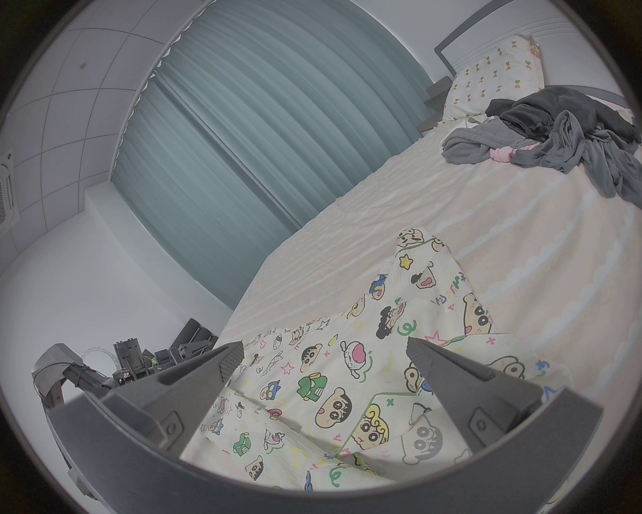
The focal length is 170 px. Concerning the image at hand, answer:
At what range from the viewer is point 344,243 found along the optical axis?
20.56 inches

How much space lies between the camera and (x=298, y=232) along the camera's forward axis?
1.23m

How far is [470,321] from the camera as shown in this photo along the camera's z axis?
0.434 feet

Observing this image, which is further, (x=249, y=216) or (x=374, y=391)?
(x=249, y=216)

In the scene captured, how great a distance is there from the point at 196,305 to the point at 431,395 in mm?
2532

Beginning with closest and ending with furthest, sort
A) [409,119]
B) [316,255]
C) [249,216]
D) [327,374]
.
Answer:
[327,374], [316,255], [409,119], [249,216]

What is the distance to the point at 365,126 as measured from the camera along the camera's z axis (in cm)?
109.3

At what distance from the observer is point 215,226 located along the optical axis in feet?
5.31

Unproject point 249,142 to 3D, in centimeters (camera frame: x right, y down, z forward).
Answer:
(-58.2, -93.9, 119.9)

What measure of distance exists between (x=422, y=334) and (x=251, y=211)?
1628mm

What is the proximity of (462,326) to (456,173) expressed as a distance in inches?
15.78

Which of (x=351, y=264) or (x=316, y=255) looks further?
(x=316, y=255)

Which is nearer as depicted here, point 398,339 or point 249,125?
point 398,339

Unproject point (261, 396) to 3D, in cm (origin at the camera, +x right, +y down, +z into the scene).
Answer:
(-10.8, 25.6, 25.6)

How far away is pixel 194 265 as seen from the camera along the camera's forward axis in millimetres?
1898

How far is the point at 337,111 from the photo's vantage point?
3.461ft

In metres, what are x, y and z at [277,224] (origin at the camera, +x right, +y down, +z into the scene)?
(-0.398, -0.297, 1.546)

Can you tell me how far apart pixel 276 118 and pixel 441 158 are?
1.23 meters

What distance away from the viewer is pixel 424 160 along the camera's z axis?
550mm

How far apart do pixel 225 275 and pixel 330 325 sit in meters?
2.04

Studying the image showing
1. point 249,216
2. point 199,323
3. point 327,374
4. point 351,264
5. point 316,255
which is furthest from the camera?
point 199,323

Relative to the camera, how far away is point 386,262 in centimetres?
29.9

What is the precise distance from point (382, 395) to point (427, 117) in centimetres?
178.4
